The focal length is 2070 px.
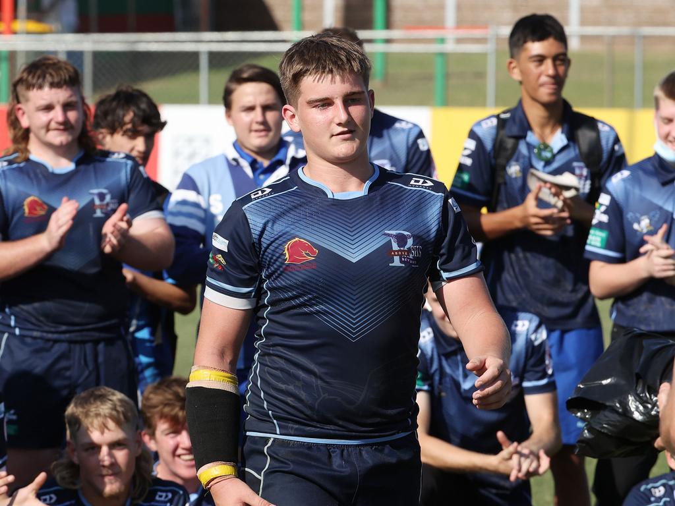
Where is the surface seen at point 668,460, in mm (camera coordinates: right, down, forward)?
(1257, 789, 7875)

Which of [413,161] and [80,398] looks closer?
[80,398]

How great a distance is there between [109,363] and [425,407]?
159cm

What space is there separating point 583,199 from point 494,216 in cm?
56

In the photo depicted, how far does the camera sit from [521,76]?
38.8 feet

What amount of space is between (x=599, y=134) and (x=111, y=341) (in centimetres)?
310

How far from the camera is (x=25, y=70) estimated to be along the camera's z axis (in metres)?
10.5

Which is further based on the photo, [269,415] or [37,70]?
[37,70]

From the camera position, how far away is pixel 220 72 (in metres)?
51.5

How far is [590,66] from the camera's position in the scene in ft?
184

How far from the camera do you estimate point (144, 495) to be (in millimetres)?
9508

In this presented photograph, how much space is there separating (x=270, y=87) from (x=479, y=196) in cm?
132

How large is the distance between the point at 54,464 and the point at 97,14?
52.5 metres

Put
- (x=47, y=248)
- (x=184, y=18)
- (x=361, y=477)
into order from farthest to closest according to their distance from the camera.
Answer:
(x=184, y=18), (x=47, y=248), (x=361, y=477)

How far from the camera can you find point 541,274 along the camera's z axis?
37.3 ft

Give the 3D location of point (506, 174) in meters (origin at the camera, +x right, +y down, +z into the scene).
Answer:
(0.94, -0.43, 11.51)

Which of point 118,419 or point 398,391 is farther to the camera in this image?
point 118,419

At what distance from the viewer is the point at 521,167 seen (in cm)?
1147

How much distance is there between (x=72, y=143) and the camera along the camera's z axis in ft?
33.8

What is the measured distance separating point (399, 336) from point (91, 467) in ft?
10.0

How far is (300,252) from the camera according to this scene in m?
6.65

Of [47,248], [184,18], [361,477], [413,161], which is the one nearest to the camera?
[361,477]

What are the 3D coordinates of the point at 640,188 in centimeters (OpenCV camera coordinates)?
(152, -32, 1040)
